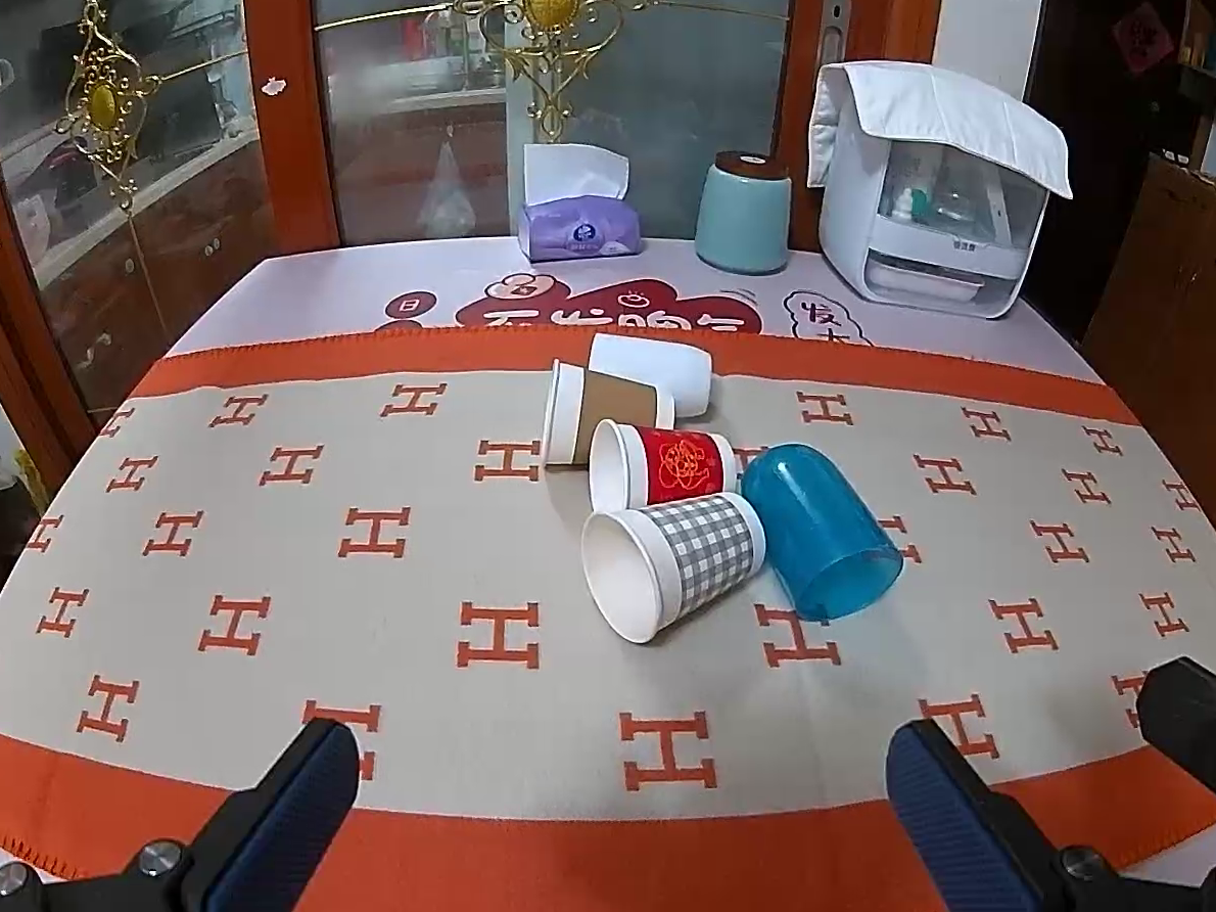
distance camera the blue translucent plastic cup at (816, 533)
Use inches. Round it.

13 in.

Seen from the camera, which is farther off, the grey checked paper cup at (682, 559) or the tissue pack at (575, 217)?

The tissue pack.

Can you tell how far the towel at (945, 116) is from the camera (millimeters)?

477 mm.

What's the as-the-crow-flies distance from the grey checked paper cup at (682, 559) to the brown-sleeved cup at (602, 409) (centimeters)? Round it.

13 cm.

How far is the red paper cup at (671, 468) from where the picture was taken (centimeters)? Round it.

37 cm.

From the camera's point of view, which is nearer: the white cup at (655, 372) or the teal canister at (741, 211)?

The white cup.

